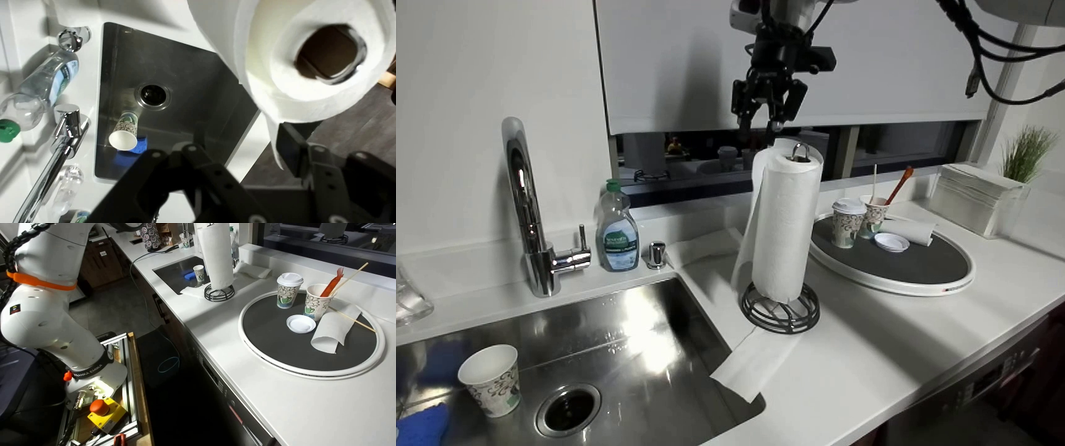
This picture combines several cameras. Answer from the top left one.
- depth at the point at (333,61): 0.152 m.
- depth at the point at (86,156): 0.674 m.
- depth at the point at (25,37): 0.366 m.
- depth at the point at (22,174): 0.526 m.
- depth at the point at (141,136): 0.814 m.
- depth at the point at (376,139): 1.868 m.
